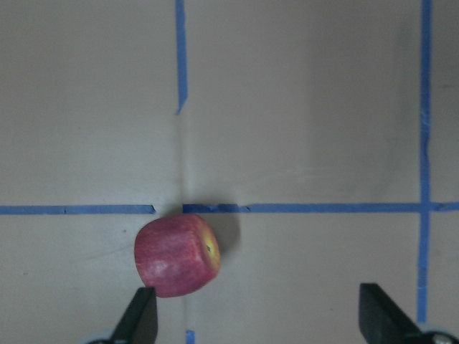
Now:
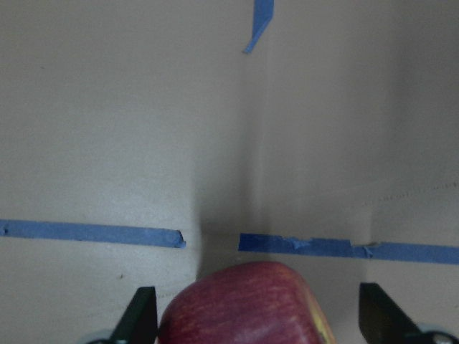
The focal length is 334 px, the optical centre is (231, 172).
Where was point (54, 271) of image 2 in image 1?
[90, 230]
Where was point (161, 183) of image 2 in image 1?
[141, 181]
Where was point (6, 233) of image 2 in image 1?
[65, 212]
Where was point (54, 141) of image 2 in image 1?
[87, 164]
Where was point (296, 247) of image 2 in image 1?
[211, 209]
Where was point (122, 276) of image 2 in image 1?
[125, 230]
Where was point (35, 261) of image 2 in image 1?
[80, 226]
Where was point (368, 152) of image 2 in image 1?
[241, 158]
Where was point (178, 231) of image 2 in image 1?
[151, 205]
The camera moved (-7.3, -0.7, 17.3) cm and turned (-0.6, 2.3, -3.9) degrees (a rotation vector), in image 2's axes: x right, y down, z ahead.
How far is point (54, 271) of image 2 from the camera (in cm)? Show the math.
In image 1: (90, 230)
Lens distortion: small
Without the rotation = (90, 230) rotated by (0.6, -2.3, 3.9) degrees = (71, 217)
Shift in y = 217 − 271 = -54 px
Pixels from centre = 217 − 172 = 45 px
Depth = (focal length × move down − pixels from centre × move ahead) ÷ shift = (334 × (-0.7) − 45 × 17.3) ÷ (-54) = (-233.8 − 778.5) ÷ (-54) = -1012.3 ÷ (-54) = 18.7 cm
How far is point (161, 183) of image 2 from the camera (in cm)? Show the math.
In image 1: (141, 181)
Lens distortion: small
Without the rotation = (141, 181) rotated by (0.6, -2.3, 3.9) degrees = (126, 171)
Shift in x = 126 − 161 = -35 px
Pixels from centre = 126 − 231 = -105 px
Depth = (focal length × move right − pixels from centre × move ahead) ÷ shift = (334 × (-7.3) − (-105) × 17.3) ÷ (-35) = (-2438.2 − (-1816.5)) ÷ (-35) = -621.7 ÷ (-35) = 17.8 cm
